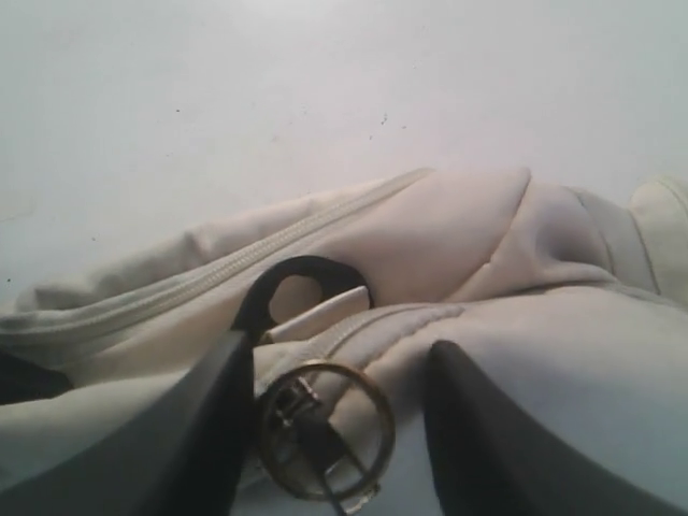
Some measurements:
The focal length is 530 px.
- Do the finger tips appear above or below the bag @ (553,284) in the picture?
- Below.
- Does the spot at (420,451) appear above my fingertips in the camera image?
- No.
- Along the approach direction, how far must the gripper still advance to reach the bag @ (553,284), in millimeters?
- Approx. 33mm.
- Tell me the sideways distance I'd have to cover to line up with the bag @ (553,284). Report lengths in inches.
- Right: 2.4in.
